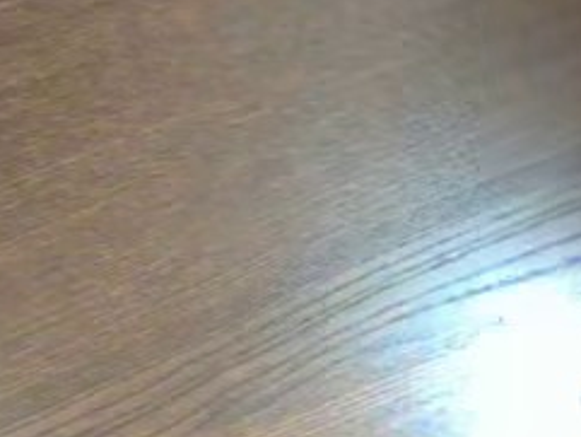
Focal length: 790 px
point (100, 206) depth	10.3 inches
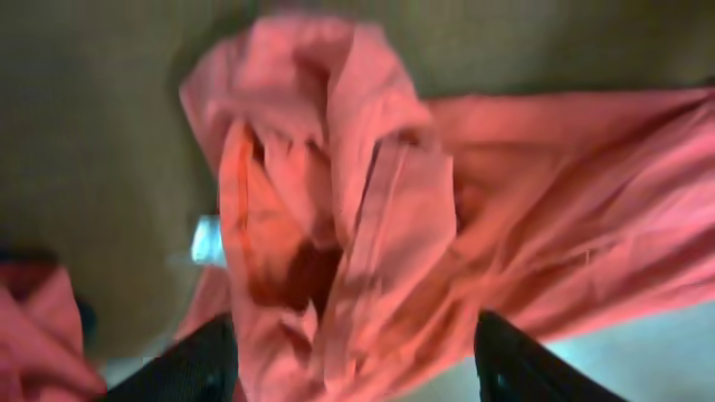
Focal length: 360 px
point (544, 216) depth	11.0 inches
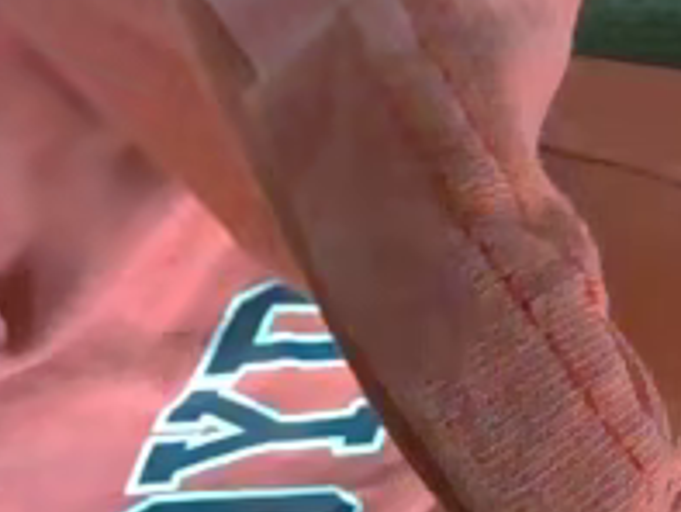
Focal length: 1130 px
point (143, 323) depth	8.3 inches
